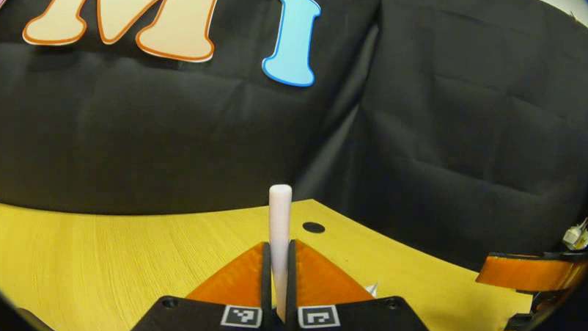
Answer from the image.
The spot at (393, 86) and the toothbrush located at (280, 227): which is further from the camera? the spot at (393, 86)
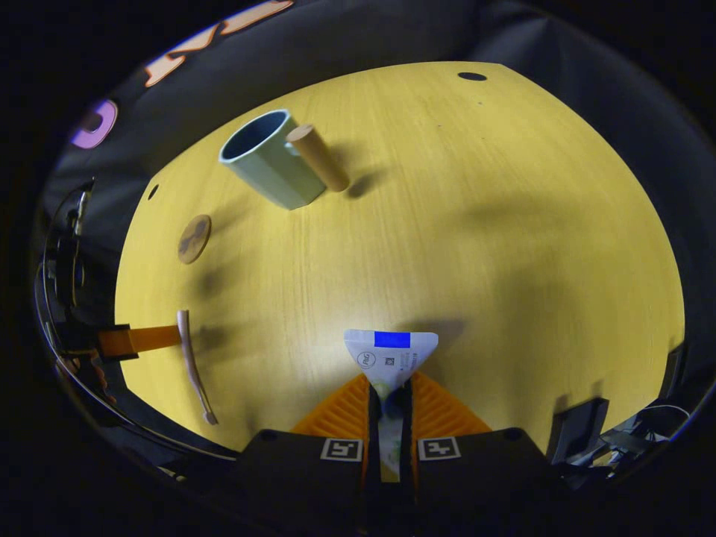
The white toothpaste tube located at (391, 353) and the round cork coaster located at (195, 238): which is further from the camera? the round cork coaster
